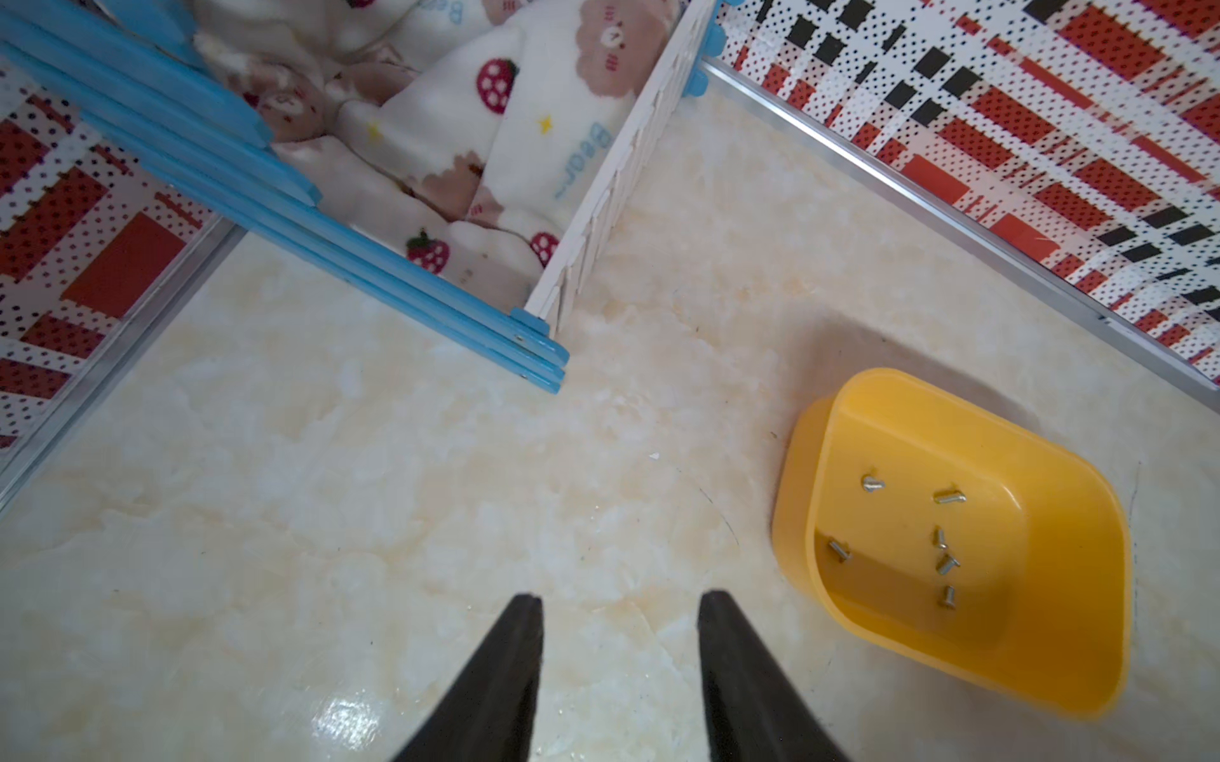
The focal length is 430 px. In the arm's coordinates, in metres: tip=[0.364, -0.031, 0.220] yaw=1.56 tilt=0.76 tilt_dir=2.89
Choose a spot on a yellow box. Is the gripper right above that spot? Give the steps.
Yellow box: pixel (1069, 594)
Spot straight below the gripper: (549, 539)
Offset right in the picture: about 0.387 m
Offset up in the picture: about -0.042 m
Picture right, in the arm's axes = (cos(yaw), sin(yaw)) = (cos(1.56), sin(1.56)) = (0.011, 1.000)
Picture up, in the arm's axes = (-sin(yaw), cos(yaw)) = (-1.000, 0.011)
Move = offset right * picture right + offset up * picture up = 0.387 * (0.011, 1.000) + (-0.042) * (-1.000, 0.011) = (0.046, 0.387) m
Target = tip + move = (0.364, -0.031) + (0.046, 0.387) = (0.410, 0.356) m
Distance to move = sqrt(0.046^2 + 0.387^2) = 0.390 m
Lined up (within 0.02 m)? 0.390 >= 0.02, so no
